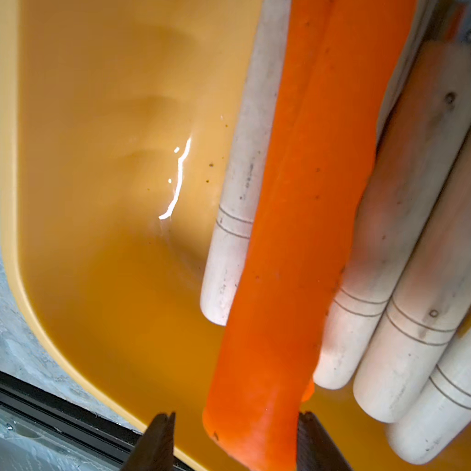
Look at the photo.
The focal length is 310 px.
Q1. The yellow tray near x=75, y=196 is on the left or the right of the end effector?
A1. left

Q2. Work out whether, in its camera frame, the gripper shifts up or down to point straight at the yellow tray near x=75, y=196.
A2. up

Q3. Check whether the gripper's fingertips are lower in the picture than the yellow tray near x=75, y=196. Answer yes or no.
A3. yes

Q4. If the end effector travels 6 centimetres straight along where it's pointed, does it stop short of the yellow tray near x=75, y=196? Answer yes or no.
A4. no

